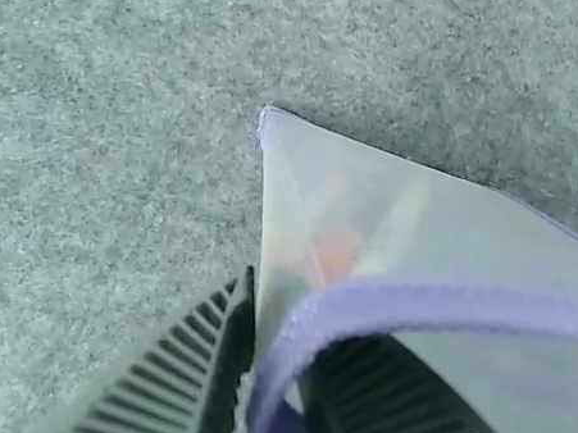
Prompt: how far away is the spot at [335, 92] from the camera in this shot
Measure in inches.
Response: 11.3 in

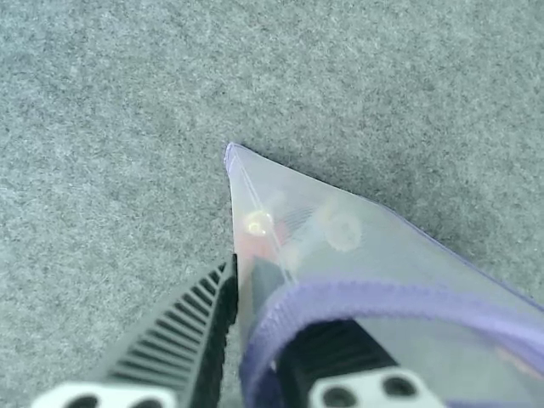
Prompt: how far away is the spot at [412, 93] from the camera in this shot
Measure in inches.
Response: 12.0 in

